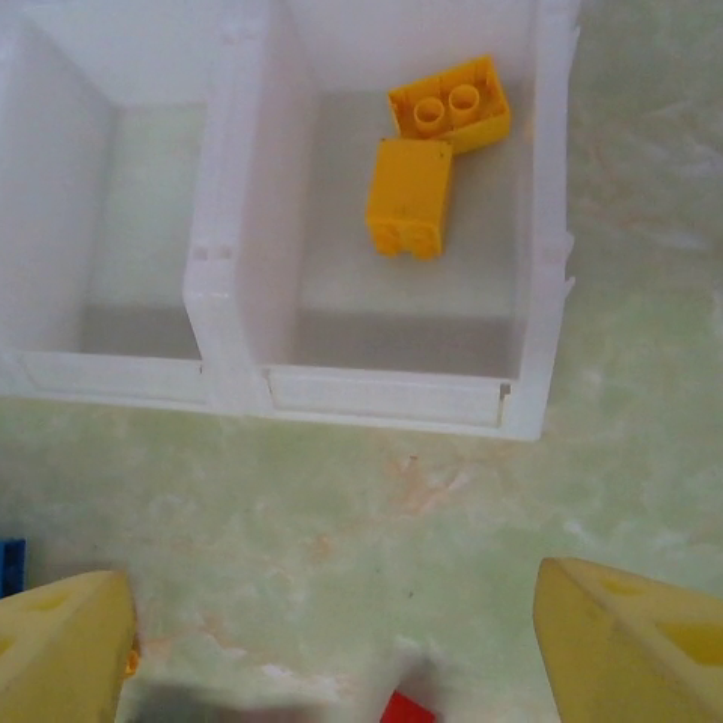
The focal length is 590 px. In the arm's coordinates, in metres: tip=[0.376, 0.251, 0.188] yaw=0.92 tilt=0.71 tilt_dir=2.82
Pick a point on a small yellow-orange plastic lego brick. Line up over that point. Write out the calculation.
Small yellow-orange plastic lego brick: at (408, 202)
Where the gripper would land: (438, 532)
Offset right in the picture ≈ 0.001 m
Offset up in the picture ≈ 0.135 m
Picture right, in the arm's axes = (cos(yaw), sin(yaw)) = (cos(0.92), sin(0.92)) = (0.606, 0.796)
Picture up, in the arm's axes = (-sin(yaw), cos(yaw)) = (-0.796, 0.606)
Move = offset right × picture right + offset up × picture up = 0.001 × (0.606, 0.796) + 0.135 × (-0.796, 0.606) = (-0.107, 0.083) m
New position = tip + move = (0.376, 0.251) + (-0.107, 0.083) = (0.269, 0.334) m
Length of the move = √((-0.107)² + 0.083²) = 0.135 m
Lined up before moving (within 0.02 m)? 0.135 ≥ 0.02, so no
